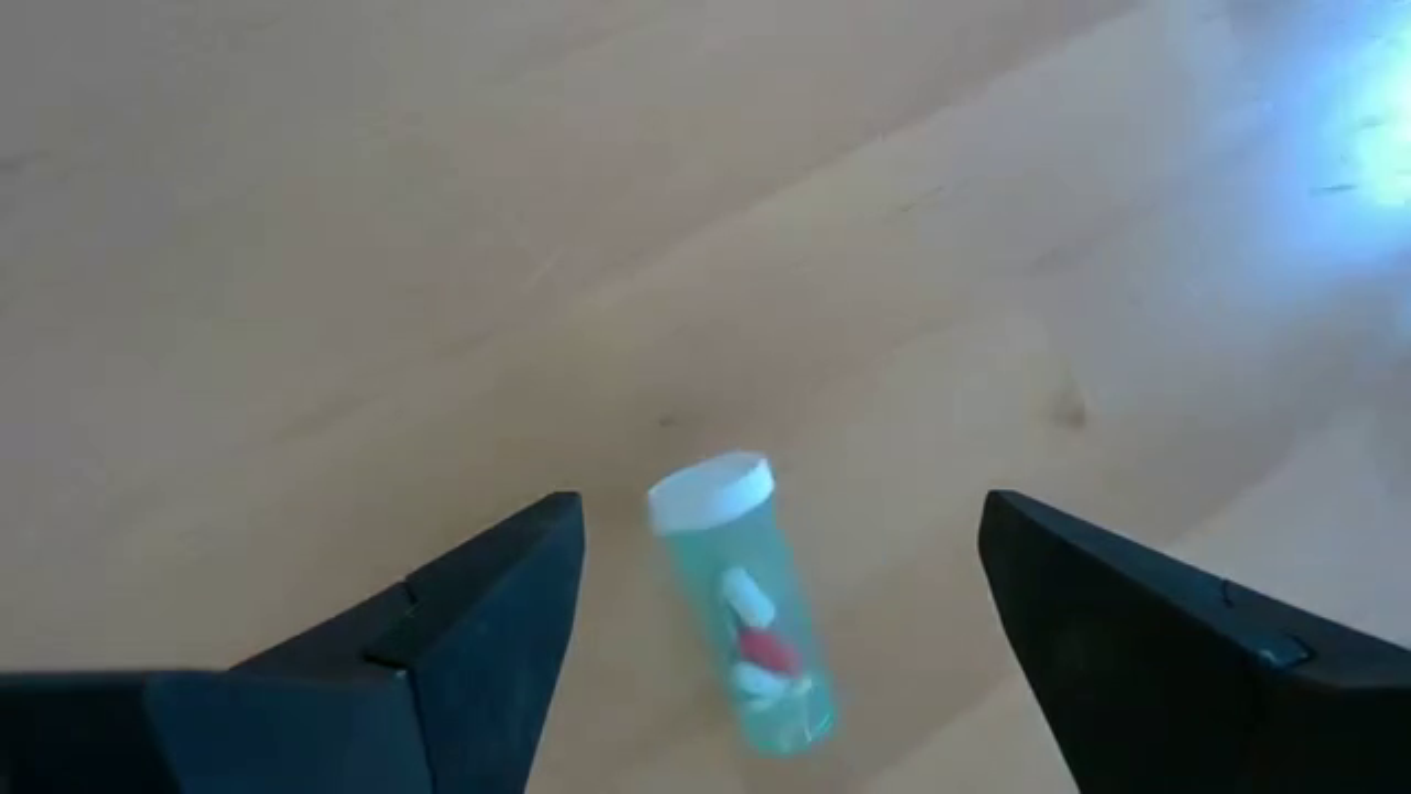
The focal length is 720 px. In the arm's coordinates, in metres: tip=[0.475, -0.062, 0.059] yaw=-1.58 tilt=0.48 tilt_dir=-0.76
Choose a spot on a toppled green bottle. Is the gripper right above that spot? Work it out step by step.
Toppled green bottle: at (750, 614)
Spot straight below the gripper: (681, 490)
Error right in the picture ≈ 0.017 m
Error up in the picture ≈ -0.030 m
Picture right, in the arm's axes = (cos(yaw), sin(yaw)) = (cos(-1.58), sin(-1.58)) = (-0.009, -1.000)
Picture up, in the arm's axes = (-sin(yaw), cos(yaw)) = (1.000, -0.009)
Move = error right × picture right + error up × picture up = 0.017 × (-0.009, -1.000) + (-0.030) × (1.000, -0.009) = (-0.030, -0.017) m
Goal = tip + move = (0.475, -0.062) + (-0.030, -0.017) = (0.445, -0.079) m
Distance to move = √((-0.030)² + (-0.017)²) = 0.034 m
Lined up (within 0.02 m)? 0.034 ≥ 0.02, so no
